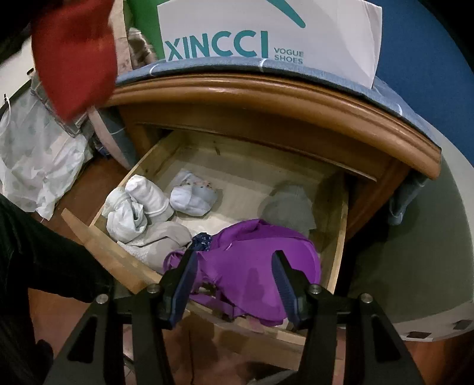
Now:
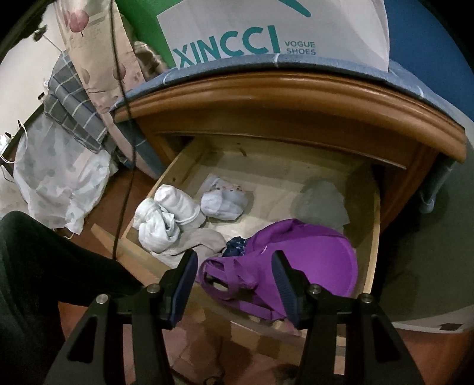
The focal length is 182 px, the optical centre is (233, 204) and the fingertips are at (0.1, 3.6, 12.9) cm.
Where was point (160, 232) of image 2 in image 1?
[128, 222]
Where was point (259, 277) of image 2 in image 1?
[222, 273]
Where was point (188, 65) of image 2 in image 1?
[177, 58]
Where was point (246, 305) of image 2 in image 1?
[209, 300]
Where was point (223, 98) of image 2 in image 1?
[206, 95]
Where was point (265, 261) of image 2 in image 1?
[229, 258]
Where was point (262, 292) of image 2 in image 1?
[225, 287]
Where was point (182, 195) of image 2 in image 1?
[153, 187]
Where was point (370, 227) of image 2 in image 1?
[335, 234]
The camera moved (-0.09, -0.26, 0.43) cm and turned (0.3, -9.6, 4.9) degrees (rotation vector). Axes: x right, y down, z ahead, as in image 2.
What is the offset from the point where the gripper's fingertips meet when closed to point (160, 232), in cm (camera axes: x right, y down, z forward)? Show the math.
In image 1: (128, 222)
Lens distortion: too large to triangulate
Depth ~ 23.5 cm
Right of the camera ~ -10.2 cm
Down from the camera ~ 3.9 cm
Offset = (right, down, depth) - fingertips = (-10.2, 3.9, 23.5) - (0.1, 3.6, 12.9) = (-10.3, 0.3, 10.6) cm
Would the fingertips close on that exact spot? no
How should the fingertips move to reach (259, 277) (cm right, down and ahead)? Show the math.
In image 1: (222, 273)
Lens distortion: small
Corrected for the turn = (222, 273) rotated by (-0.3, 9.6, -4.9) degrees = (259, 274)
Disparity in y = 274 - 277 = -3 px, too small to triangulate
Depth ~ 17.6 cm
Right of the camera ~ 2.6 cm
Down from the camera ~ 7.5 cm
Offset = (right, down, depth) - fingertips = (2.6, 7.5, 17.6) - (0.1, 3.6, 12.9) = (2.5, 3.9, 4.7) cm
Would the fingertips close on that exact spot? no
